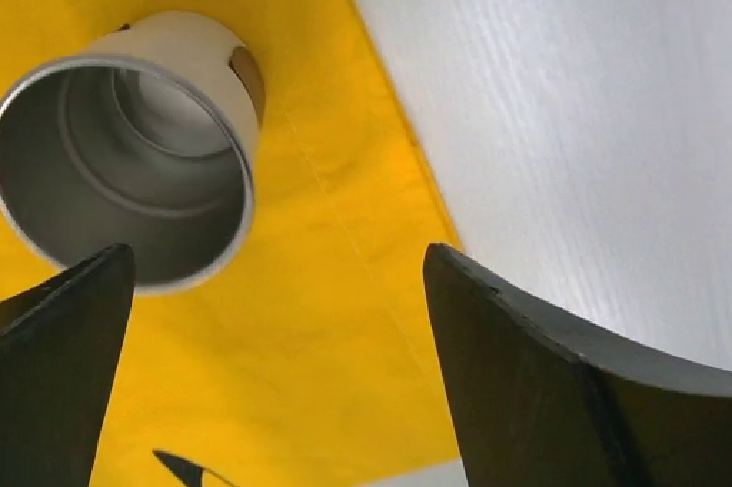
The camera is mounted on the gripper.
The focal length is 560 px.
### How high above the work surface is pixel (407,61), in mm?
0

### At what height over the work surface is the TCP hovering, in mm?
91

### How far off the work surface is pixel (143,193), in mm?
36

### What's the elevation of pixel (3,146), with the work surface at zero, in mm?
77

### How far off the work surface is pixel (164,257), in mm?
67

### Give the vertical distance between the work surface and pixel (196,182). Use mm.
20

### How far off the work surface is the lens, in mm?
210

